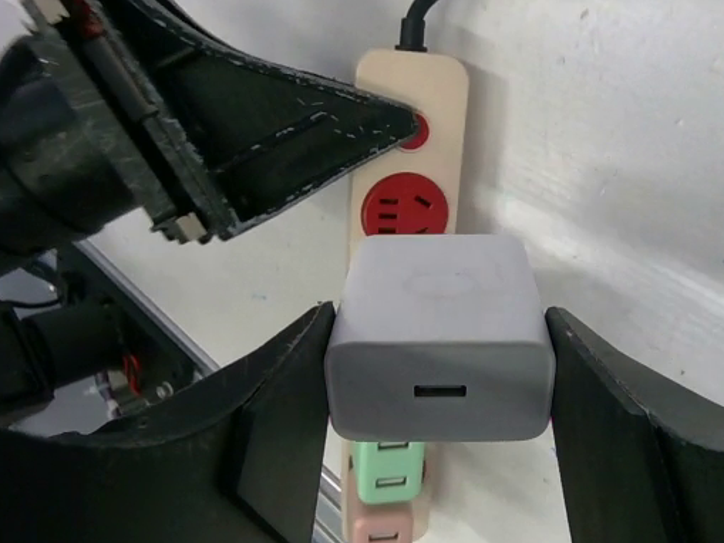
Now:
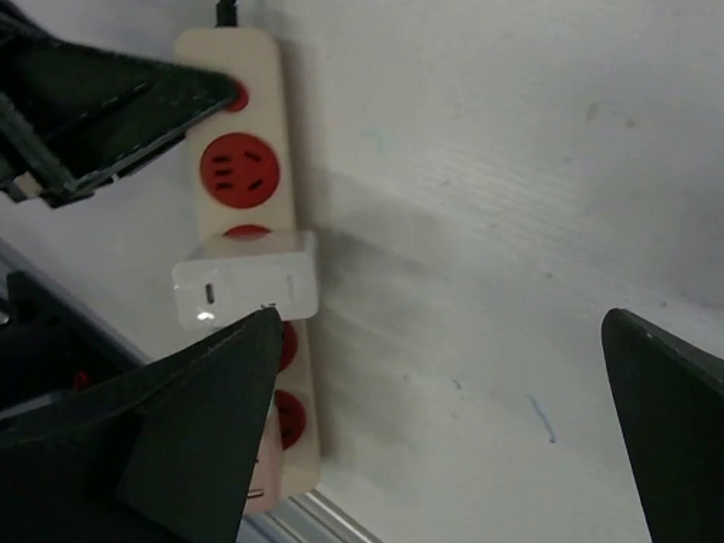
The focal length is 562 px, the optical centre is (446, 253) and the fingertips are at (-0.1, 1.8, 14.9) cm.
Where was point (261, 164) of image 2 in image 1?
[429, 210]
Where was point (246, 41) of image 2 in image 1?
[436, 71]
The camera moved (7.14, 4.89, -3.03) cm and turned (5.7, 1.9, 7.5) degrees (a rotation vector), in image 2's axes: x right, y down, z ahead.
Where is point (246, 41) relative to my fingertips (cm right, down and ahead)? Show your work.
In image 1: (436, 71)
Lens distortion: small
Without the rotation = (436, 71) rotated by (-5.7, -1.9, -7.5) degrees = (398, 135)
Shift in x = 398 - 246 = 152 px
Pixels from centre = 398 - 446 = -48 px
Depth = (focal length * move right - pixels from centre * move ahead) / shift = (562 * 7.14 - (-48) * (-3.03)) / 152 = (4012.68 - 145.44) / 152 = 3867.24 / 152 = 25.4 cm
Right of the camera = (x - centre x) * depth / focal length = (246 - 446) * 25.4 / 562 = -9.0 cm
Down from the camera = (y - centre y) * depth / focal length = (41 - 253) * 25.4 / 562 = -9.6 cm
From the fingertips = (right, down, depth) - fingertips = (-9.0, -9.6, 25.4) - (-0.1, 1.8, 14.9) = (-8.9, -11.4, 10.5) cm
Would the fingertips close on that exact spot? no
